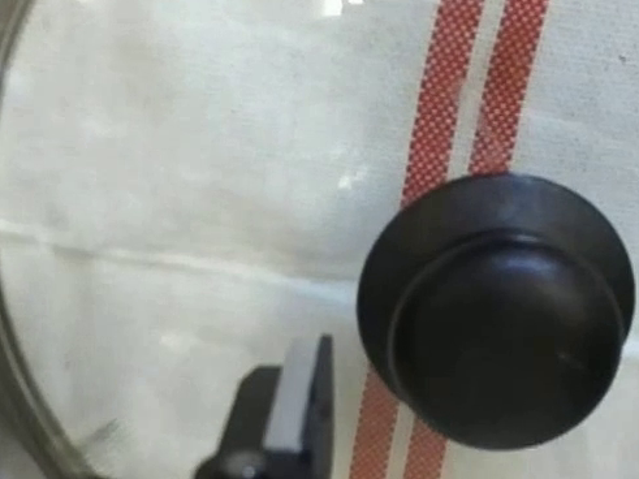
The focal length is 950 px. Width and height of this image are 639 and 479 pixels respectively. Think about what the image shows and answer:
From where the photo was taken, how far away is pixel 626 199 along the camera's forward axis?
22.7 cm

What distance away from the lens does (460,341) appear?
0.184 metres

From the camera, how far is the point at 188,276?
243mm

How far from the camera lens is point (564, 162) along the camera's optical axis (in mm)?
225

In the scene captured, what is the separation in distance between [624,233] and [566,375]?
61mm

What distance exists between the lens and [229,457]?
0.116m

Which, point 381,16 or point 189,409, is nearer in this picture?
point 381,16

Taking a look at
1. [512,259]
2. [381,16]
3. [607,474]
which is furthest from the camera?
[607,474]

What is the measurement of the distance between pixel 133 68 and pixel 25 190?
4.1 cm

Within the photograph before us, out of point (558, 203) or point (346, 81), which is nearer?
point (558, 203)

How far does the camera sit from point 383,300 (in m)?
0.196

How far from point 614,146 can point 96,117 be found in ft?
0.402

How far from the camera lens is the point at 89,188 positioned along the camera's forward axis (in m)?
0.237

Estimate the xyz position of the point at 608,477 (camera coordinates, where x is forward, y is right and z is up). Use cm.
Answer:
(25.3, 7.9, -6.5)

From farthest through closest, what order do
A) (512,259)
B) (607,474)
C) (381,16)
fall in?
(607,474) → (381,16) → (512,259)

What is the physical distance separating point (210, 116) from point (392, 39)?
4.6cm

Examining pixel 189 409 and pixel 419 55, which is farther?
pixel 189 409

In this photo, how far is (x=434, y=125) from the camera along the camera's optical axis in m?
0.225

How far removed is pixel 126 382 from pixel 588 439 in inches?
4.85

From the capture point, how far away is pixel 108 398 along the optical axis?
0.256 meters

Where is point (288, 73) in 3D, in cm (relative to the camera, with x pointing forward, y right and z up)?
(22.4, -0.7, 3.8)

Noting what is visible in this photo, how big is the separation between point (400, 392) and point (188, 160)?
79 millimetres

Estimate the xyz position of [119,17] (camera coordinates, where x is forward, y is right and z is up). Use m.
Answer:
(0.222, -0.045, 0.050)
